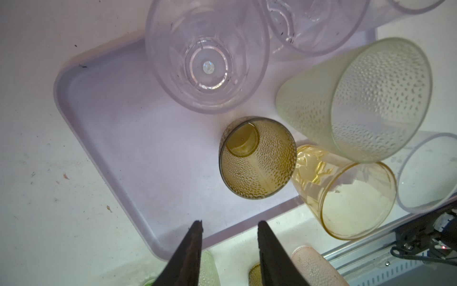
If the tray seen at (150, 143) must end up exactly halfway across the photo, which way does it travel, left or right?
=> Right
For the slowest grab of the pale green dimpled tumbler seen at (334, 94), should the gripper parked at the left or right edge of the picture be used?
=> Left
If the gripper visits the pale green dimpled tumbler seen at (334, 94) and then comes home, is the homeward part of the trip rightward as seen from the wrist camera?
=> No
